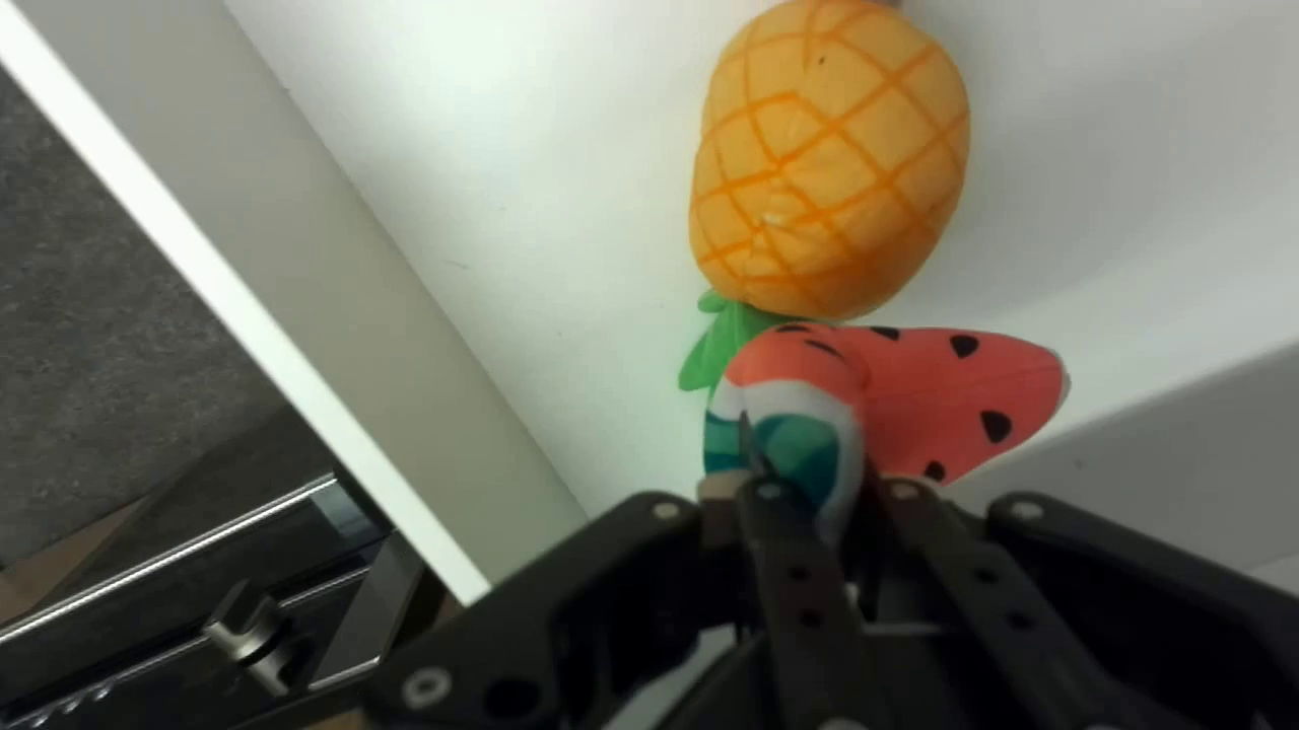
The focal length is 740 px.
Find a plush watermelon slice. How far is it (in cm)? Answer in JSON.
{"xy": [964, 396], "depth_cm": 16.8}
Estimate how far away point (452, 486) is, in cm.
25.2
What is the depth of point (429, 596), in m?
0.436
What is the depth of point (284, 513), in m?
0.544
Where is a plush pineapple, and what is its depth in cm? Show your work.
Position in the image: (832, 163)
Edges: (693, 189), (956, 204)
Span in the image = √((956 - 693)² + (204 - 189)²) = 263 px
True span ≈ 7.8 cm
Depth = focal length · true span / span in the image = 740 · 7.8 / 263 = 21.9 cm
